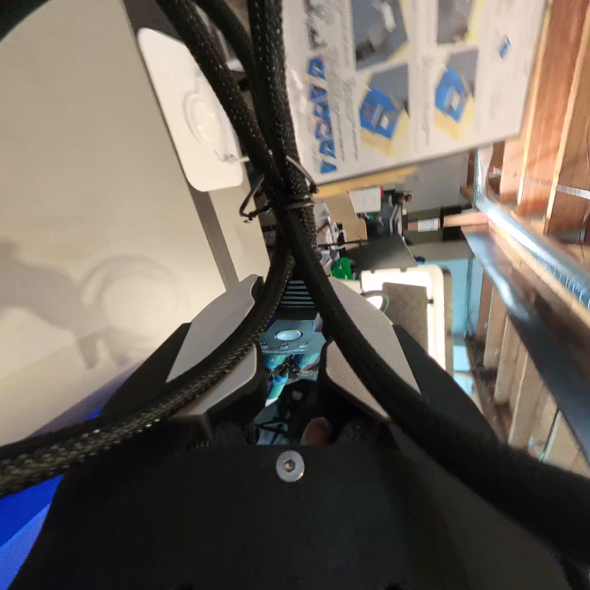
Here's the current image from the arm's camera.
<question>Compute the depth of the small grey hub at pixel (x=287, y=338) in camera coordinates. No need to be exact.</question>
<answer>It's roughly 14 cm from the lens.</answer>
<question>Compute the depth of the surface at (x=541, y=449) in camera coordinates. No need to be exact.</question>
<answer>It's roughly 426 cm from the lens.</answer>
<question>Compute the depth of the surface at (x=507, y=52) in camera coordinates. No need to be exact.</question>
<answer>It's roughly 40 cm from the lens.</answer>
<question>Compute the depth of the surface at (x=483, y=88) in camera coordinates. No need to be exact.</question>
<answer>It's roughly 41 cm from the lens.</answer>
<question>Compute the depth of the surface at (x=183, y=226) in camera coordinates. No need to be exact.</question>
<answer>It's roughly 43 cm from the lens.</answer>
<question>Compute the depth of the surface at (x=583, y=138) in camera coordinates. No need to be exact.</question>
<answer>It's roughly 289 cm from the lens.</answer>
